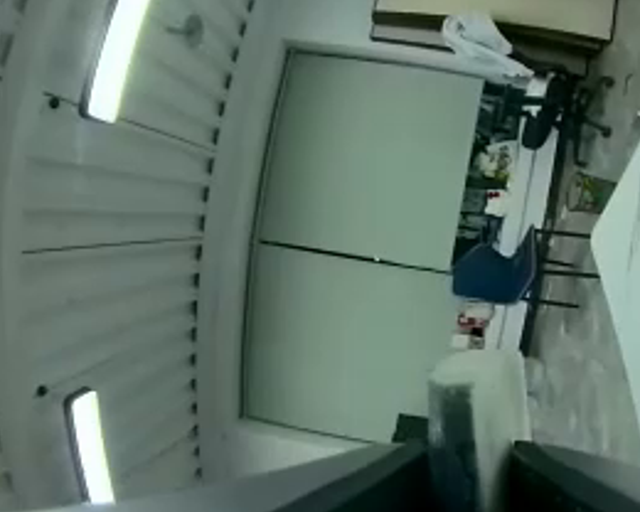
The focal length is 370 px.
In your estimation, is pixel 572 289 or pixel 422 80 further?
pixel 422 80

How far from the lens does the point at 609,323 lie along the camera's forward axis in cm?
162.8

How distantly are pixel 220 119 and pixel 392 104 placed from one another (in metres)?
1.59

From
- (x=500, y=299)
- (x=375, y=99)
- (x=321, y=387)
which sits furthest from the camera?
(x=321, y=387)

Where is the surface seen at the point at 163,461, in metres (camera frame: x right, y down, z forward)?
(-1.544, 1.815, 3.361)

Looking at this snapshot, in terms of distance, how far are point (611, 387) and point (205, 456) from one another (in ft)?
13.28

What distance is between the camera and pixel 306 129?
3.66 metres

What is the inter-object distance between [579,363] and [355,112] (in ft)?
9.60

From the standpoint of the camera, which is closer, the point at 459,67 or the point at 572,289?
the point at 572,289

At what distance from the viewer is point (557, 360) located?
90.13 inches

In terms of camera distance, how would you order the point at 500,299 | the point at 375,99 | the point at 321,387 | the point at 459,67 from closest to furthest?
the point at 500,299 → the point at 459,67 → the point at 375,99 → the point at 321,387

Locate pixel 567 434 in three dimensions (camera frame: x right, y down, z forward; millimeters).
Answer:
(1522, 1215, 1911)

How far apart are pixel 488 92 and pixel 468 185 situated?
93.1 cm

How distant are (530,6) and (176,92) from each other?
2790 mm

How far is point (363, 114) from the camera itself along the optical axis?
348.1 cm

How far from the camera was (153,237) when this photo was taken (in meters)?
3.04

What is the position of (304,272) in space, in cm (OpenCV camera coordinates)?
(-15.6, 15.4, 377.2)

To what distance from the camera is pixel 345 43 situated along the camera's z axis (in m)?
3.24

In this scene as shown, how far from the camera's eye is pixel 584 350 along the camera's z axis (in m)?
1.88

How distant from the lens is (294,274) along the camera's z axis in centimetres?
380.6

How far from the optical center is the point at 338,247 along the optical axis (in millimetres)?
3655

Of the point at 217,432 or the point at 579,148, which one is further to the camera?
the point at 217,432

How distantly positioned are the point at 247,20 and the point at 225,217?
1857 mm
